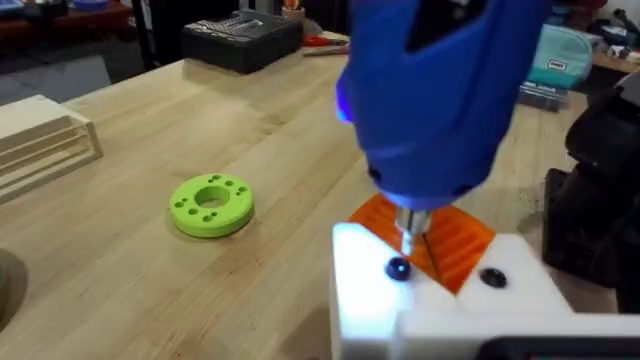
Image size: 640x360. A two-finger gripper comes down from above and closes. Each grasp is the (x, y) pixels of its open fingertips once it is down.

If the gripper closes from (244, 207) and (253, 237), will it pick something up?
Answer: No

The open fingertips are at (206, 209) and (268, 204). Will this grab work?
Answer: Yes

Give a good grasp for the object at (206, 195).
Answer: [[213, 206], [259, 199]]

